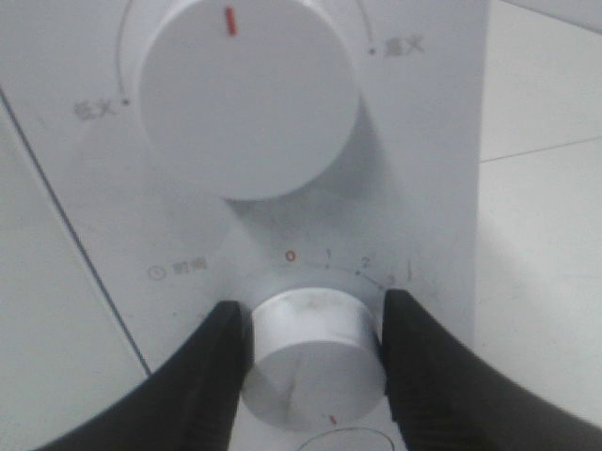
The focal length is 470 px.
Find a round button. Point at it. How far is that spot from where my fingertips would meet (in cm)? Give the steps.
Where the fingertips would meet: pixel (302, 330), depth ≈ 12.0 cm
Round button: pixel (243, 85), depth ≈ 7.8 cm
Ahead = object depth - fingertip depth = 7.8 - 12.0 = -4.2 cm
Right of the fingertips ≈ -1.0 cm
Down from the fingertips ≈ -5.2 cm
Straight-line distance = sqrt(ahead^2 + right^2 + down^2) = sqrt((-4.2)^2 + (-1.0)^2 + (-5.2)^2) = 6.8 cm
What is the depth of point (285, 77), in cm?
7.8
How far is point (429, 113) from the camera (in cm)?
10.1
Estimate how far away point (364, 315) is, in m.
0.117
